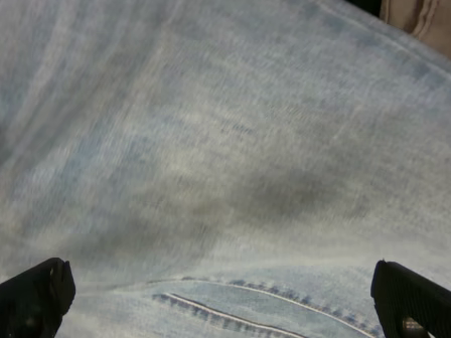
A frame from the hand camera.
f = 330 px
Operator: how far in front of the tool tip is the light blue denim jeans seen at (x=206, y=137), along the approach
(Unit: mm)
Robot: 118 mm.
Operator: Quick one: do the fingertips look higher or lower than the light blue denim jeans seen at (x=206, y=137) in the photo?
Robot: Lower.
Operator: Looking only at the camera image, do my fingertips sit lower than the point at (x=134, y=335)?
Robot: No.
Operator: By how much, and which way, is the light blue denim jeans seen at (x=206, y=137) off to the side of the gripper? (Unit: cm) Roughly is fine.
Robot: Left by 1 cm.
